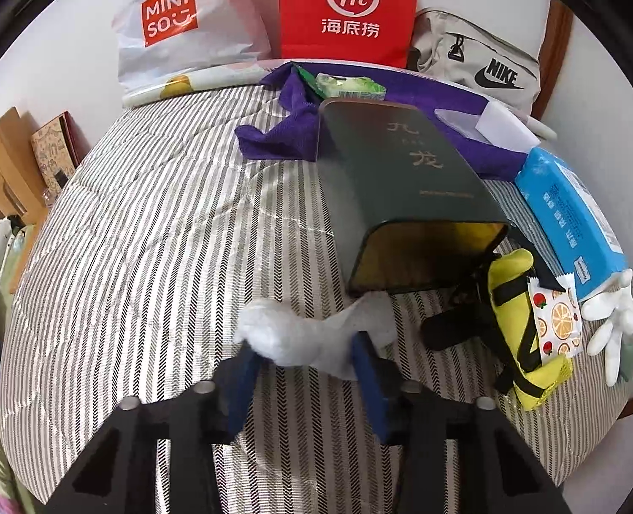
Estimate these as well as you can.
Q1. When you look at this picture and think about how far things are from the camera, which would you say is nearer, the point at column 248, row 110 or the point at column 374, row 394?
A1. The point at column 374, row 394

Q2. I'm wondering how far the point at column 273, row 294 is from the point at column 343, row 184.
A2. Approx. 2.7 in

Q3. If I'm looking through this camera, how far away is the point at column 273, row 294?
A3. Approx. 5.4 in

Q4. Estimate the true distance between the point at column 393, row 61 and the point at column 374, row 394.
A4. Approx. 19.8 in

